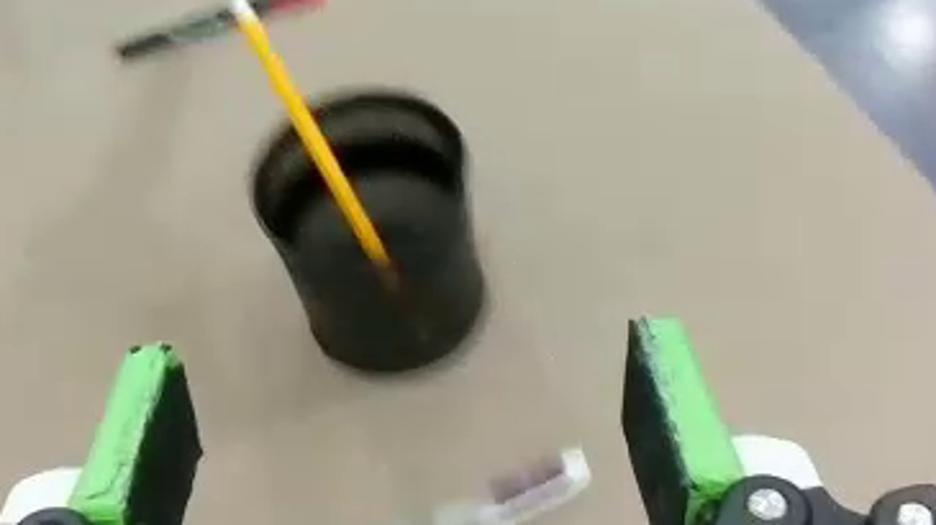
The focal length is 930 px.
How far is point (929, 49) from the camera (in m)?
1.531
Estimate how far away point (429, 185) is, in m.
0.389
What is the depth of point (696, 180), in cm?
43.0
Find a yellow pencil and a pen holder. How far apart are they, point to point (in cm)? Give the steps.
Yellow pencil: pixel (303, 124), depth ≈ 32.8 cm
Pen holder: pixel (342, 298), depth ≈ 33.9 cm
Difference across the image ≈ 6.5 cm
Depth difference = 33.9 - 32.8 = 1.1 cm
Distance = √(difference across the image² + depth difference²) = √(6.5² + 1.1²) = 6.6 cm
